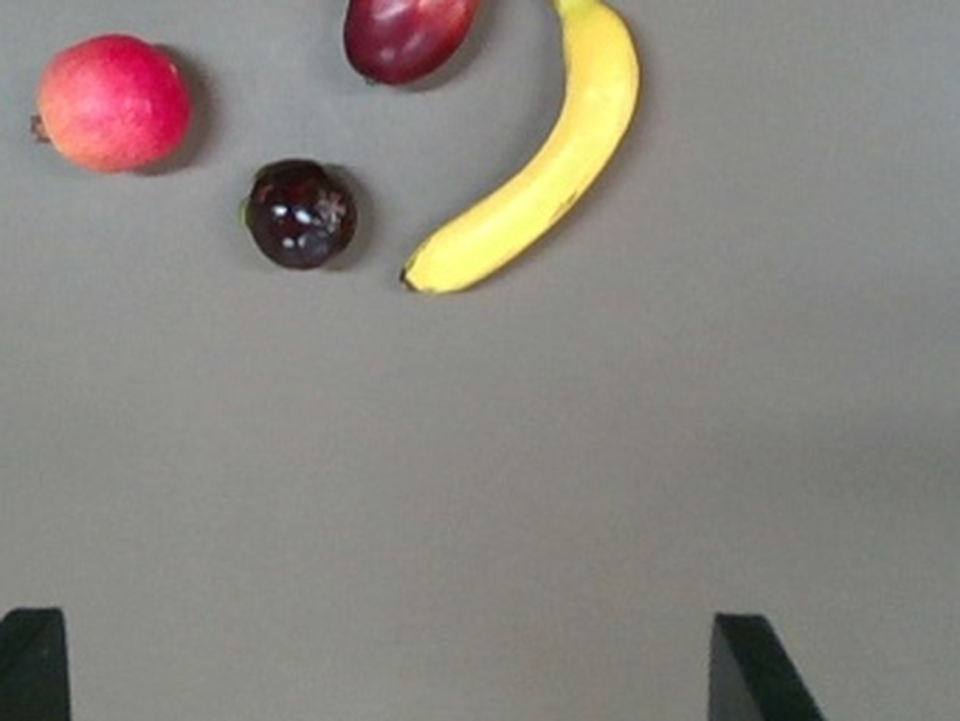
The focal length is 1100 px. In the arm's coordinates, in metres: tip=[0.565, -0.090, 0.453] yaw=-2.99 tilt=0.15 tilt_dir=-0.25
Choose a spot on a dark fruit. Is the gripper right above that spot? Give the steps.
Dark fruit: at (299, 215)
Where the gripper would land: (549, 339)
Error right in the picture ≈ -0.127 m
Error up in the picture ≈ 0.073 m
Picture right, in the arm's axes = (cos(yaw), sin(yaw)) = (cos(-2.99), sin(-2.99)) = (-0.989, -0.151)
Picture up, in the arm's axes = (-sin(yaw), cos(yaw)) = (0.151, -0.989)
Move = error right × picture right + error up × picture up = -0.127 × (-0.989, -0.151) + 0.073 × (0.151, -0.989) = (0.137, -0.053) m
Target = tip + move = (0.565, -0.090) + (0.137, -0.053) = (0.702, -0.143) m
Length of the move = √(0.137² + (-0.053)²) = 0.147 m
Lined up (within 0.02 m)? 0.147 ≥ 0.02, so no
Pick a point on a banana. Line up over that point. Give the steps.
Banana: at (468, 246)
Where the gripper would land: (549, 339)
Error right in the picture ≈ -0.040 m
Error up in the picture ≈ 0.055 m
Picture right, in the arm's axes = (cos(yaw), sin(yaw)) = (cos(-2.99), sin(-2.99)) = (-0.989, -0.151)
Picture up, in the arm's axes = (-sin(yaw), cos(yaw)) = (0.151, -0.989)
Move = error right × picture right + error up × picture up = -0.040 × (-0.989, -0.151) + 0.055 × (0.151, -0.989) = (0.048, -0.048) m
Target = tip + move = (0.565, -0.090) + (0.048, -0.048) = (0.613, -0.138) m
Length of the move = √(0.048² + (-0.048)²) = 0.068 m
Lined up to begin with (within 0.02 m)? 0.068 ≥ 0.02, so no
